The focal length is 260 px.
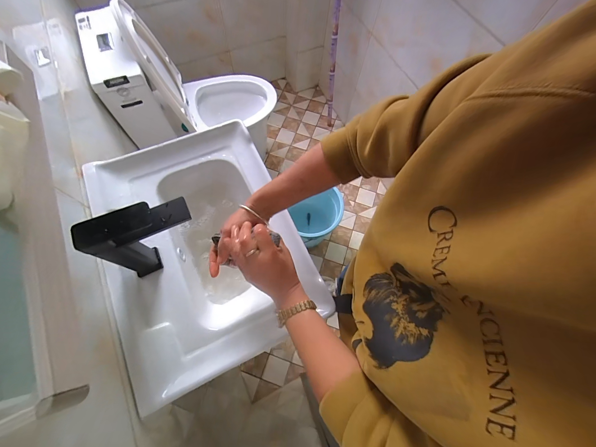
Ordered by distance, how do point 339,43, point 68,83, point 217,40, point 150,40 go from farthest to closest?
point 217,40 → point 339,43 → point 150,40 → point 68,83

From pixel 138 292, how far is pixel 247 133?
0.417 meters

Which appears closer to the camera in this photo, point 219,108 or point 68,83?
point 68,83

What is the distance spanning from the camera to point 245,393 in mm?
1182

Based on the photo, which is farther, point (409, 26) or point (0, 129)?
point (409, 26)

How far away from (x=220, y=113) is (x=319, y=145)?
1.213m

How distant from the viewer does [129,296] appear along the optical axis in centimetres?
48.5

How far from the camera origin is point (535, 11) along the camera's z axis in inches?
26.86

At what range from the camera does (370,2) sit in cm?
115.6

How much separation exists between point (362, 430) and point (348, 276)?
0.232 m

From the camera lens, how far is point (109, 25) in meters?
0.873

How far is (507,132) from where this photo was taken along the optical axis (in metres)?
0.173

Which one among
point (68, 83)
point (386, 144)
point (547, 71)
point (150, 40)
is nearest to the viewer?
point (547, 71)

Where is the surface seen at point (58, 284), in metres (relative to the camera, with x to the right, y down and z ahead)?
(-0.382, 0.097, 0.417)

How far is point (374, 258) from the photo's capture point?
325 mm

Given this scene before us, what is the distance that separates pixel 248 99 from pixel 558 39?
1.415 m

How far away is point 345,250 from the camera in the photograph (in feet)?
4.612

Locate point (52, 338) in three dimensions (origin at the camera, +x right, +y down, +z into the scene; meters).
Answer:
(-0.367, 0.172, 0.391)

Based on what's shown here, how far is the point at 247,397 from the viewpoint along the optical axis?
116.0cm

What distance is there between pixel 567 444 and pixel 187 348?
500mm

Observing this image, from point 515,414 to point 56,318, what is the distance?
1.842 ft

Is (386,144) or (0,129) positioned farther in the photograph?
(386,144)

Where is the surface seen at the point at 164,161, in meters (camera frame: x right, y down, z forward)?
(-0.314, -0.144, 0.613)
